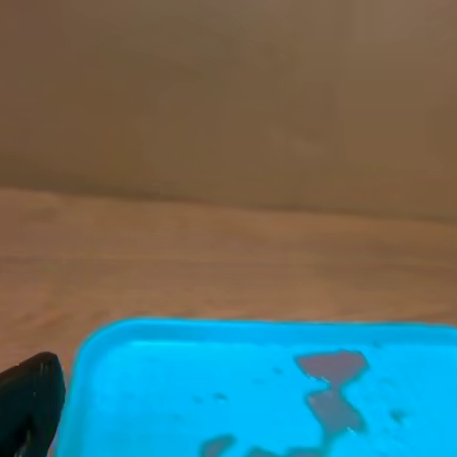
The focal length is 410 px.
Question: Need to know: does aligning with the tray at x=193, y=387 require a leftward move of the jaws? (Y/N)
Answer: Y

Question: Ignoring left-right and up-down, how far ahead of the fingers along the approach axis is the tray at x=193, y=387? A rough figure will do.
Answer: 17 cm

